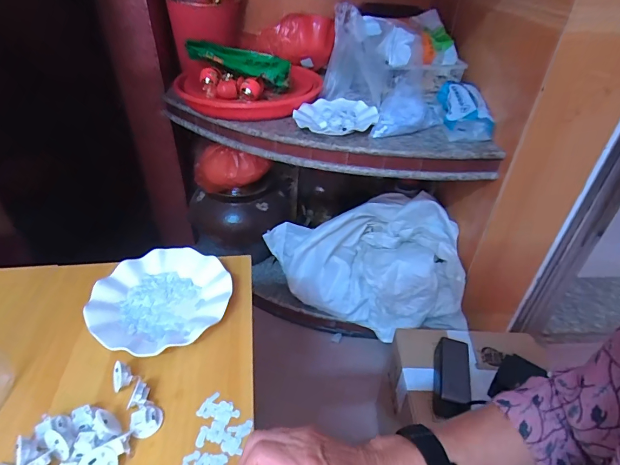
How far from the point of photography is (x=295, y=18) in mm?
1005

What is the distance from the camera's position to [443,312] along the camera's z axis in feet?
3.139

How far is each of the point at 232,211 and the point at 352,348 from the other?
0.527 metres

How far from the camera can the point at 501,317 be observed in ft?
3.474

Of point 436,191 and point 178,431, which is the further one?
point 436,191

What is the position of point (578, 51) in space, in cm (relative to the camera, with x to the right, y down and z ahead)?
(40.9, -27.5, 57.8)

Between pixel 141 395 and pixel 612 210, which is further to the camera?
pixel 612 210

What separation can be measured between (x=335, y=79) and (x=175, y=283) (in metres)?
0.622

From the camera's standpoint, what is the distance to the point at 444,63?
2.864 ft

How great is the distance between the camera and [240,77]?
95.7 cm

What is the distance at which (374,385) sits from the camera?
100.3 centimetres

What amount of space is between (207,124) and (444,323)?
30.90 inches

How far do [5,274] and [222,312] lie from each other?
359 mm

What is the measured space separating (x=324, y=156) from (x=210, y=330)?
1.508 ft

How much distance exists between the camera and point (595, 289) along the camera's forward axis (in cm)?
128.2

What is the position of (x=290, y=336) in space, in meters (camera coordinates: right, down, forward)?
(-0.056, 0.297, 1.084)

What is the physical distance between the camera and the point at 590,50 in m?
0.591

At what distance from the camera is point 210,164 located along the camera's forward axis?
1.022 metres

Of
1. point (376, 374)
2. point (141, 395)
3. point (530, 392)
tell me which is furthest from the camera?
point (376, 374)

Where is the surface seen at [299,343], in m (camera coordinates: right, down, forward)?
(-0.029, 0.314, 1.072)

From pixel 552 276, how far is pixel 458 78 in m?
0.533

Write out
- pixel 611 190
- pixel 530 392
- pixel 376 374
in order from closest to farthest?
1. pixel 530 392
2. pixel 611 190
3. pixel 376 374

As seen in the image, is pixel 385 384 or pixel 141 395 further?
pixel 385 384
